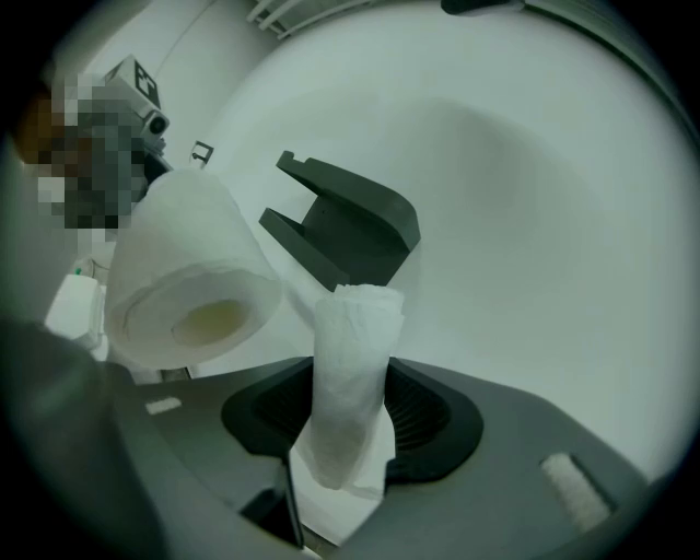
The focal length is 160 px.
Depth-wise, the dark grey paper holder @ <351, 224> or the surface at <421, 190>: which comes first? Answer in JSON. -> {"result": "surface at <421, 190>"}
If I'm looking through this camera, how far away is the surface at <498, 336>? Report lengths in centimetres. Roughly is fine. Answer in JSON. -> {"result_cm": 13}
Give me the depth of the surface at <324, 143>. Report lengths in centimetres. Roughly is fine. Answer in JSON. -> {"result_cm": 25}
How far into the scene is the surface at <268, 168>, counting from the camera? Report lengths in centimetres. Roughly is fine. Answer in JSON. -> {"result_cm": 31}
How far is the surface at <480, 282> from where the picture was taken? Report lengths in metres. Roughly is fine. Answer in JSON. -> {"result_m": 0.15}
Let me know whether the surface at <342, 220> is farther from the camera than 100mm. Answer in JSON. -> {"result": true}
